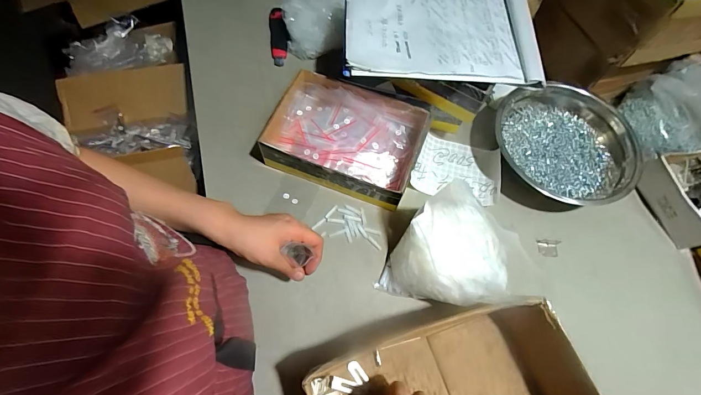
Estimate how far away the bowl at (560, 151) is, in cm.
59.1
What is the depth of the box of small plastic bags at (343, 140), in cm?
59.0
